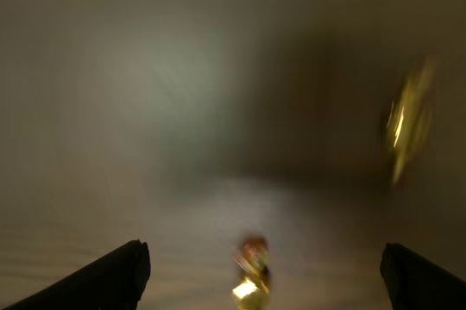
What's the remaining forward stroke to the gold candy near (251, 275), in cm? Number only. 4.3
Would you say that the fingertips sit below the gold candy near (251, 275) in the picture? no
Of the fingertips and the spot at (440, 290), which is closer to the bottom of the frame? the spot at (440, 290)
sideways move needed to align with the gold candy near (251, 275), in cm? 1.1 to the left
